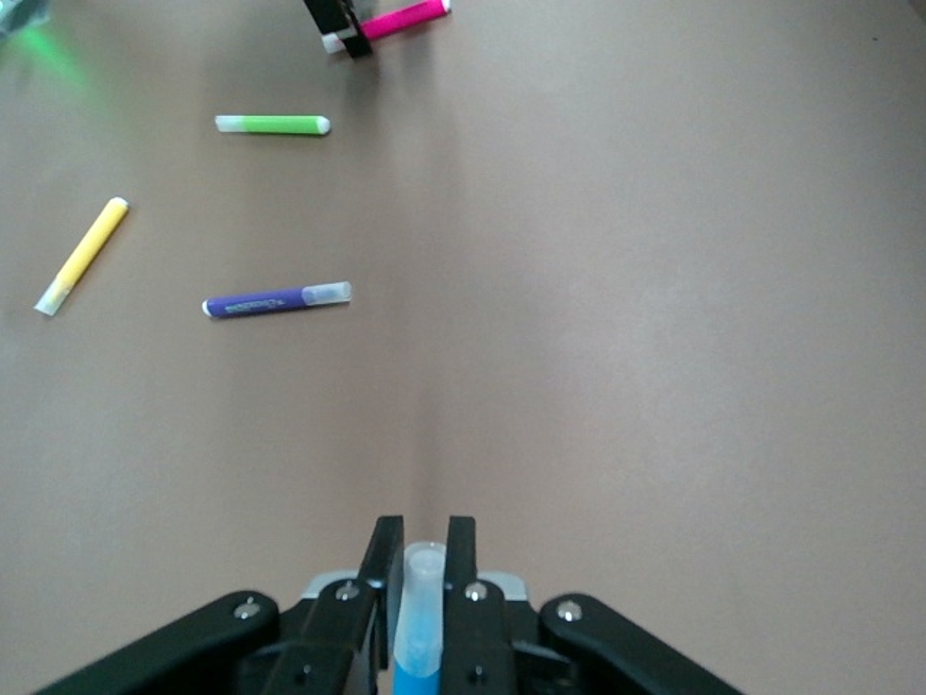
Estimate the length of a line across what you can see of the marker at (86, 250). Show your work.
Actual size ≈ 13.2 cm
Edges: (42, 312), (123, 199)
Size in the image = √((123 - 42)² + (312 - 199)²) = 139 px
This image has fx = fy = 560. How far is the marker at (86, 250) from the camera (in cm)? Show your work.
Depth = focal length · actual size / size in the image = 560 · 13.2 / 139 = 53.2 cm
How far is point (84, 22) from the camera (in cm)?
74.4
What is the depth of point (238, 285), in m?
0.474
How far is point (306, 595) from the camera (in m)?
0.126
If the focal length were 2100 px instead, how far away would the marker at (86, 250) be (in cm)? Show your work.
Depth = focal length · actual size / size in the image = 2100 · 13.2 / 139 = 199.4 cm
